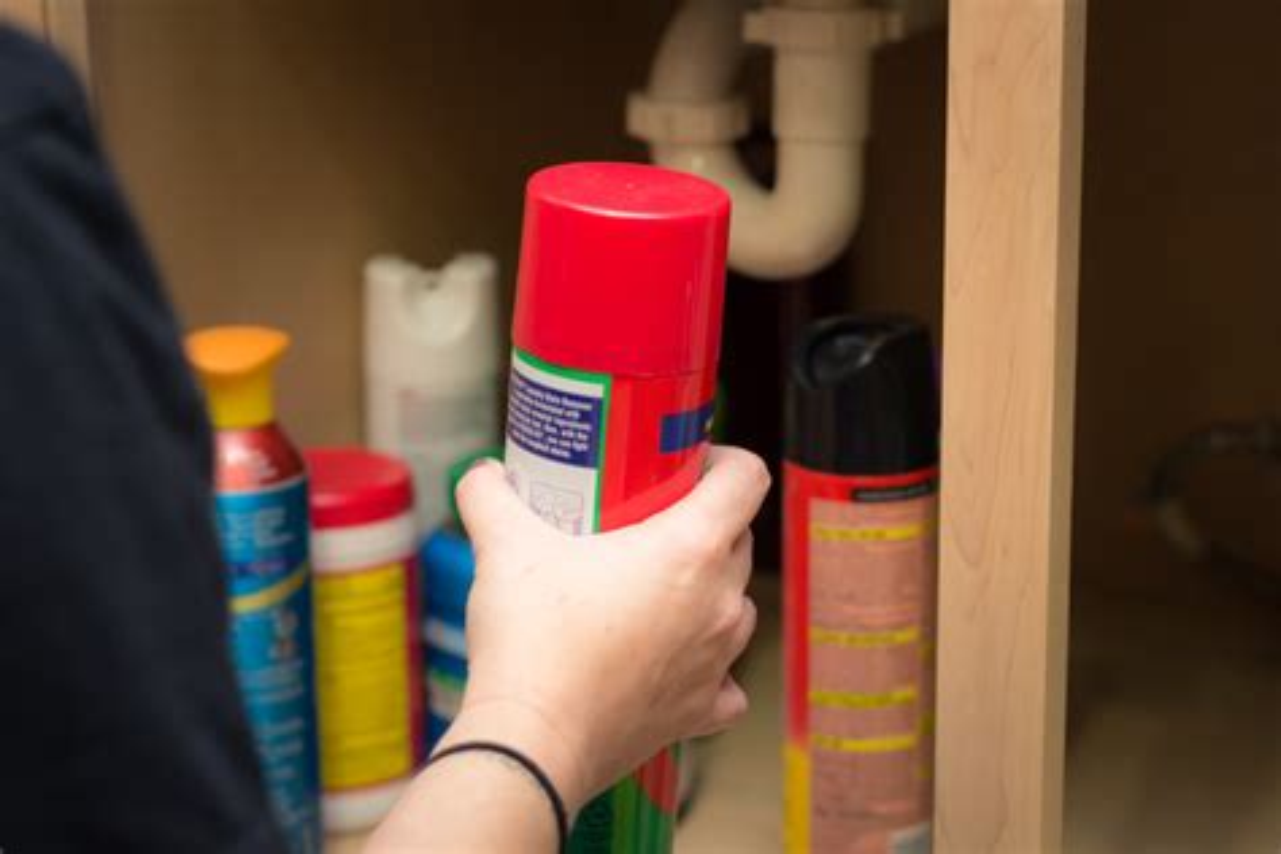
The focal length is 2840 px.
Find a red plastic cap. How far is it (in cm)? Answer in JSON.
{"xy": [622, 268], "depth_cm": 98.4}
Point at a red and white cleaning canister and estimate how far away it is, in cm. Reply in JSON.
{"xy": [366, 631], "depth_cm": 133.3}
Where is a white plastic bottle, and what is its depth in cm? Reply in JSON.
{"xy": [431, 368], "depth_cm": 139.1}
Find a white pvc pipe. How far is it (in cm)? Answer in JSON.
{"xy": [785, 209], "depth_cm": 129.3}
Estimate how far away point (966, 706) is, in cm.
113.8
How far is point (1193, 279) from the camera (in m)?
1.49
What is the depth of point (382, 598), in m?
1.33
